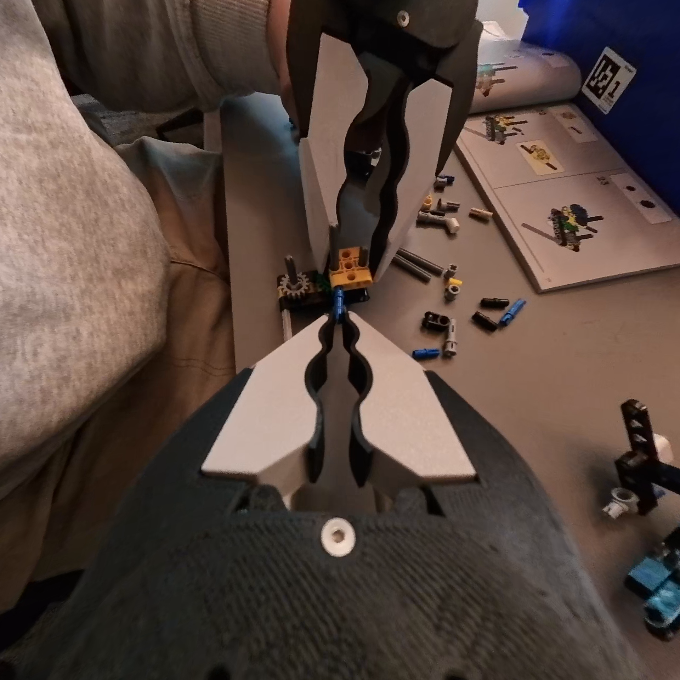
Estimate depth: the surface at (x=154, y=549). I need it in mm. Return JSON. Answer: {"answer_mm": 52}
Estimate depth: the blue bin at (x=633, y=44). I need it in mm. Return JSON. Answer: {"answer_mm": 214}
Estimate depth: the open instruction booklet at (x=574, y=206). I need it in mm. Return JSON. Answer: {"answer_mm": 217}
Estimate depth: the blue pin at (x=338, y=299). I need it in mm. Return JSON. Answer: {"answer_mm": 151}
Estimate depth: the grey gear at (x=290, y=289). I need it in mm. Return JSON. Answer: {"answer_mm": 172}
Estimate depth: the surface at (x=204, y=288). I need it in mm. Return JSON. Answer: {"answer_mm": 250}
